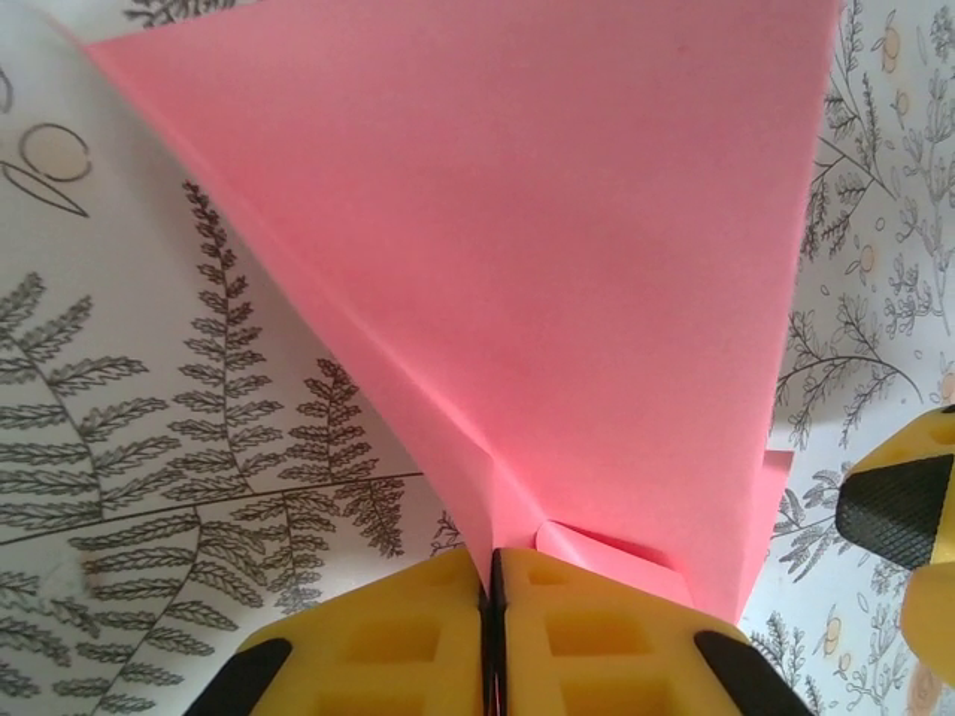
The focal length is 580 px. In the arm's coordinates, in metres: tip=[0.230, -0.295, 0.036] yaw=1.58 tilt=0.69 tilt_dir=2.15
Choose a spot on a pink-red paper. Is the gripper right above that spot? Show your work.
Pink-red paper: pixel (528, 208)
Where the gripper would land: (427, 528)
Gap right in the image ≈ 0.019 m
Gap up in the image ≈ 0.061 m
Image right, in the arm's axes = (cos(yaw), sin(yaw)) = (cos(1.58), sin(1.58)) = (-0.009, 1.000)
Image up, in the arm's axes = (-sin(yaw), cos(yaw)) = (-1.000, -0.009)
Move = gap right · image right + gap up · image up = 0.019 · (-0.009, 1.000) + 0.061 · (-1.000, -0.009) = (-0.061, 0.018) m
Target = tip + move = (0.230, -0.295) + (-0.061, 0.018) = (0.169, -0.277) m
Length of the move = √((-0.061)² + 0.018²) = 0.064 m
Lined up (within 0.02 m)? 0.064 ≥ 0.02, so no
